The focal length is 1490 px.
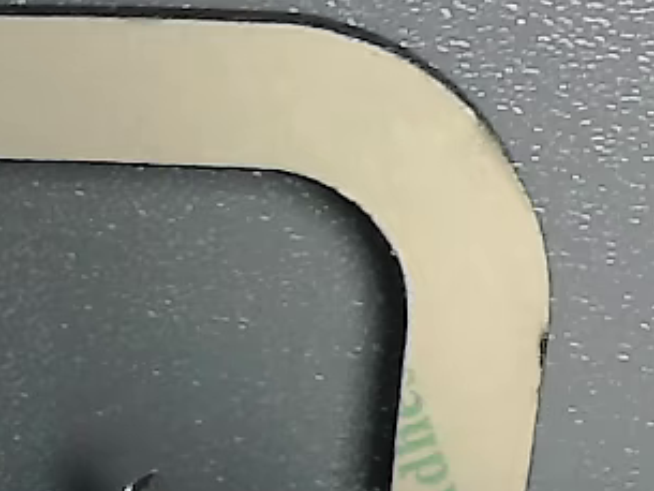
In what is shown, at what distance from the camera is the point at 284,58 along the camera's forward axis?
4.15 inches

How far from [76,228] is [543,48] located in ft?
0.125

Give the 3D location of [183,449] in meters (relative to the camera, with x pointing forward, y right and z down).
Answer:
(0.120, -0.012, 0.017)

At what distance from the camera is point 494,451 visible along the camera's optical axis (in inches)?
4.52

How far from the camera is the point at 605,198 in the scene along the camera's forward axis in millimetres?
113

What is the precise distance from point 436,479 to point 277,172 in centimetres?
2.7

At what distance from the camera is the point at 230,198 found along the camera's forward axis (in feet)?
0.369

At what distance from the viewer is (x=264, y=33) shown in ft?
0.344

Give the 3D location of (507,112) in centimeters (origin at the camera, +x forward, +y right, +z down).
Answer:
(11.1, 1.3, -1.0)

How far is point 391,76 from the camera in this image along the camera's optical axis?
0.345 ft

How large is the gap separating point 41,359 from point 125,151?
21mm

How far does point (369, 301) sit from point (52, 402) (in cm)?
2.7

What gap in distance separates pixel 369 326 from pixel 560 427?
19mm

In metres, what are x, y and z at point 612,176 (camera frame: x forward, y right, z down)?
(0.113, 0.022, -0.005)

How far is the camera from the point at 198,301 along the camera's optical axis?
11.6cm

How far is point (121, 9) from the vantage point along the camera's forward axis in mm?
106

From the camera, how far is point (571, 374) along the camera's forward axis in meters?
0.119
